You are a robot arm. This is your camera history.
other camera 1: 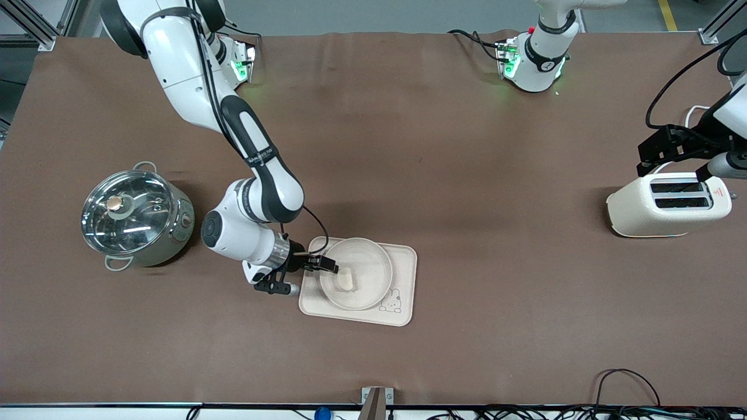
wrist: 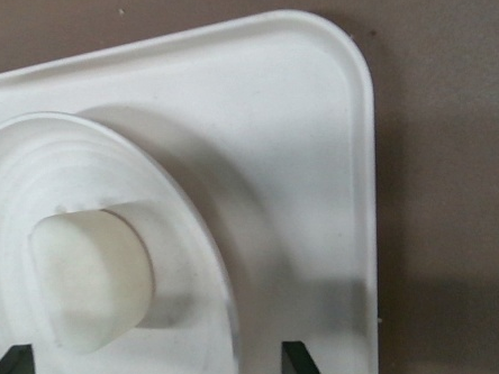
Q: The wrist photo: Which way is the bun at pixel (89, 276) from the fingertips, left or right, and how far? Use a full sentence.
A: Centering the tool tip on the bun at pixel (89, 276) calls for a sideways translation of 1.2 inches left.
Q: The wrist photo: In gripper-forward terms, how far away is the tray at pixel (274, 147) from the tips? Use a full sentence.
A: The along-axis distance from the fingertips to the tray at pixel (274, 147) works out to 0.8 inches.
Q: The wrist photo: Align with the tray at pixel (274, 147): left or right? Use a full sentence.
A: To center on the tray at pixel (274, 147), the arm must translate right.
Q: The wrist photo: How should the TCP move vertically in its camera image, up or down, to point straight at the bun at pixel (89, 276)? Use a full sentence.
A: In image space, the end effector points at the bun at pixel (89, 276) after moving up.
